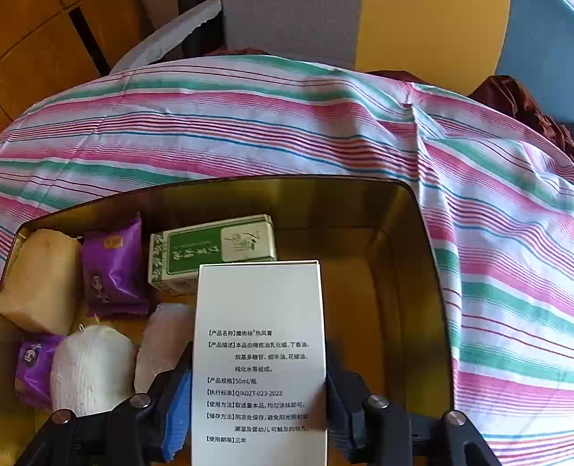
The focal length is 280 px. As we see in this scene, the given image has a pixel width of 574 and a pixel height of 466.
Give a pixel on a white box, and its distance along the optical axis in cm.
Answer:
[259, 319], 9.7 cm

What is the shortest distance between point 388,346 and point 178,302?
0.13 meters

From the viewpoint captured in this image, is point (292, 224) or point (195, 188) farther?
point (292, 224)

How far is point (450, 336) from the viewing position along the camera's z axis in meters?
0.09

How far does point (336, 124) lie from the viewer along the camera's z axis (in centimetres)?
22.0

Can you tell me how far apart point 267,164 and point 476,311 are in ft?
0.61

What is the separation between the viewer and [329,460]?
4.44 inches

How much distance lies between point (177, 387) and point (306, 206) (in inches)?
4.42

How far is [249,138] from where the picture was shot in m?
0.22

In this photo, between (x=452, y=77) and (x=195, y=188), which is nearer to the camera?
(x=195, y=188)

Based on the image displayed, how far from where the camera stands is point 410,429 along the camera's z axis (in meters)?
0.06

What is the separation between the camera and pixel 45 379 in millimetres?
105

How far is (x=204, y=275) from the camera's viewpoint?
106 millimetres

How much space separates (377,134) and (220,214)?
138 mm

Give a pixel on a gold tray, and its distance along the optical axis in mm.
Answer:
[354, 202], 148 mm

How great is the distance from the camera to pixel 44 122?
0.986 feet

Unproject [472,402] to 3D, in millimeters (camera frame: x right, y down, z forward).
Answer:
(122, 99, 121)

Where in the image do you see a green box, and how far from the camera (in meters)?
(214, 247), 0.141 meters

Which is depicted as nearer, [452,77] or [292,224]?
[292,224]

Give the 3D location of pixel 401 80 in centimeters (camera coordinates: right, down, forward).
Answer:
(16.5, -22.1, 32.6)
